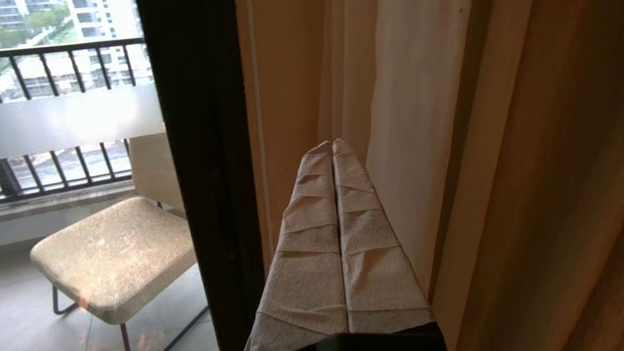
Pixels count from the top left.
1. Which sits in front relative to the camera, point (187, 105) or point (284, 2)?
Point (284, 2)
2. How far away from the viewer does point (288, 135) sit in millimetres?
~492 mm
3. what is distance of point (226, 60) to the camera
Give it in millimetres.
~466 mm
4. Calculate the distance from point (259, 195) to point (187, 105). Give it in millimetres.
~166 mm
